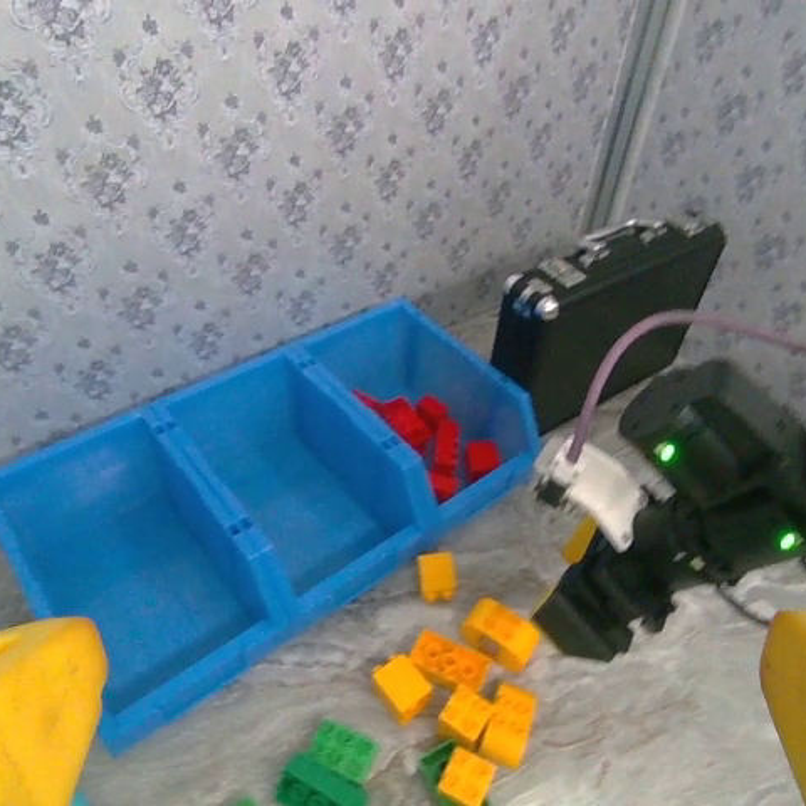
[request] Scanning the image from right to left, is the orange lego seen at (402, 684) passed before the black briefcase?
[reply] no
[request] Sweeping the black briefcase closer to the orange lego seen at (402, 684): fingers go on which side of the black briefcase, right or left, in the camera view?
[reply] right
[request] Suppose you tipped the photo onto its side so its top edge faced right. Which of the black briefcase or the orange-yellow brick seen at (450, 664) would sit nearer the right edge?
[reply] the black briefcase
[request] If the blue tray seen at (227, 512) were pushed to the left in the image, would it end up nearer the photo's centre?
[reply] no
